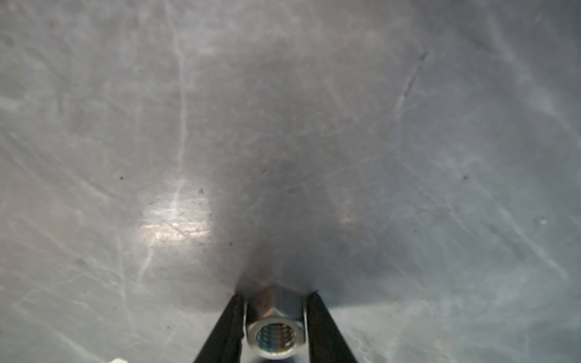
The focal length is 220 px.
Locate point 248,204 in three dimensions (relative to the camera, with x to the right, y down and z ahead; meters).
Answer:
(-0.016, 0.008, 0.080)

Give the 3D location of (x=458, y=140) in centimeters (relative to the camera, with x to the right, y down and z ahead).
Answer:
(5.8, -1.3, 7.9)

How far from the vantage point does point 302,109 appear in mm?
71

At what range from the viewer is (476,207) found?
89 millimetres

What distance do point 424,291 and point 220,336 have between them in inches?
3.49

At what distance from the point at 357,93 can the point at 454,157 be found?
0.043 m

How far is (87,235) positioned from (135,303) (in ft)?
0.113

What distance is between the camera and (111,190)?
73 mm

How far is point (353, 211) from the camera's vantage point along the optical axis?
8.5cm

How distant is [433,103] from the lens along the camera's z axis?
7.4 centimetres

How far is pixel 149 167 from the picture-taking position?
7.2 cm

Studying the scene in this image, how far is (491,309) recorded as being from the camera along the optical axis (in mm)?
109

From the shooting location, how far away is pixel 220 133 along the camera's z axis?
0.232ft

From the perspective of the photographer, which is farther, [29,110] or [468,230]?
[468,230]

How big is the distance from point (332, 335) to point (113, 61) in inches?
4.07

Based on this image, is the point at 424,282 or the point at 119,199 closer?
the point at 119,199

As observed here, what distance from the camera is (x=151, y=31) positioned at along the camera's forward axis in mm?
60

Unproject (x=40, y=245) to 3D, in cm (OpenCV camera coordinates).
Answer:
(-9.7, 2.3, 7.8)

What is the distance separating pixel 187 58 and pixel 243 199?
1.79 inches

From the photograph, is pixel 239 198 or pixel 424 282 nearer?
pixel 239 198

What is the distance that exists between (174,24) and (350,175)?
0.070m
